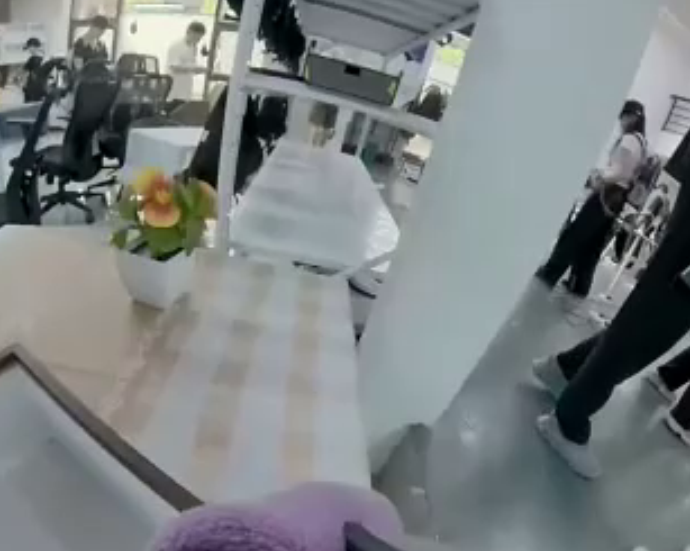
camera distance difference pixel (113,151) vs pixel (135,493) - 206.3 centimetres
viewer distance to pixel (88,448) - 20.0 centimetres
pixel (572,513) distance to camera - 76.5 centimetres
